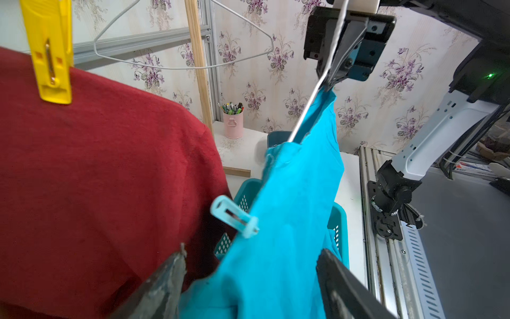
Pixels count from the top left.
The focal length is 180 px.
- If we drive the gripper forward 1.3 in, do the fingertips go past the point where they'd be even with the dark red t-shirt @ [112, 175]?
- No
- The camera is staying still. Which way should the dark red t-shirt @ [112, 175] move so it's centred from side to side in the photo?
- Right
- Direction check: does moving the light blue plastic clothespin @ [222, 202] to the dark red t-shirt @ [112, 175] mean going left or right in the image?
- Left
